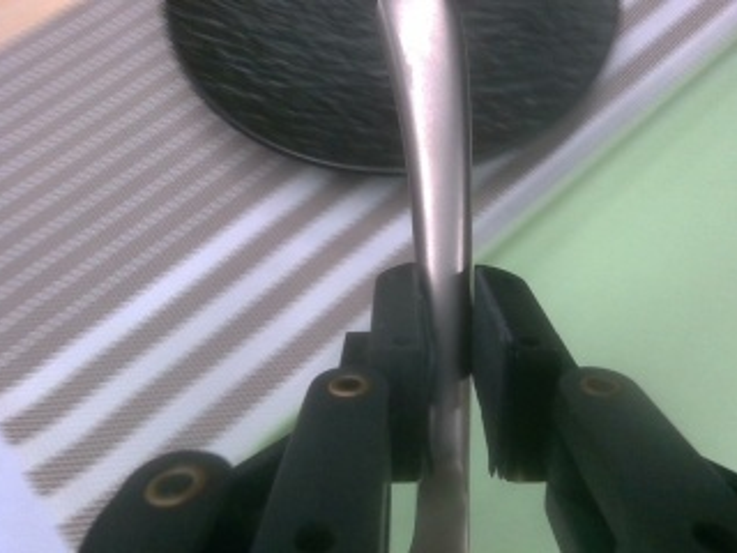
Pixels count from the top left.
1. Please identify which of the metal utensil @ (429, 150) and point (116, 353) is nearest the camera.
The metal utensil @ (429, 150)
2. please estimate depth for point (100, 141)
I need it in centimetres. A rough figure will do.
23 cm
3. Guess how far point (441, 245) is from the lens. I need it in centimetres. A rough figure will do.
10 cm
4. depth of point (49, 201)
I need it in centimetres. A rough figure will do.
23 cm
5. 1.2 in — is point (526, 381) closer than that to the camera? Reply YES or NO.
NO
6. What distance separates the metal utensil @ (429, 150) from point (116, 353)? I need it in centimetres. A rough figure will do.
16 cm
